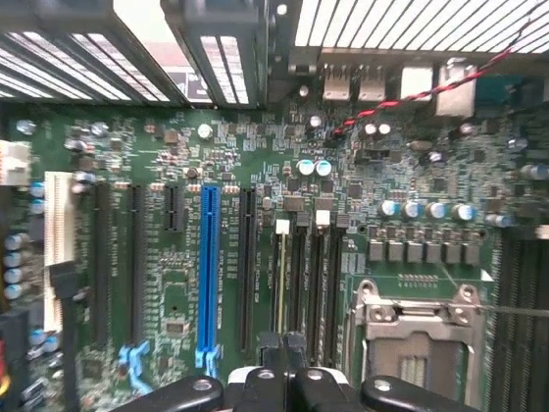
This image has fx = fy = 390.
<question>How far away does the surface at (171, 112) sit from the point where this was shot (inches)?</question>
<answer>8.3</answer>
<question>How far back from the lens is the surface at (257, 81) (inches)?</question>
<answer>6.4</answer>
<question>dist the surface at (179, 234) to the surface at (257, 81) (inches)?</question>
<answer>3.8</answer>
<question>Find the distance between the surface at (179, 234) and the camera. (Unit: inches)</question>
<answer>8.4</answer>
<question>Quick one: depth of the surface at (472, 205) (inches)?</question>
<answer>8.5</answer>
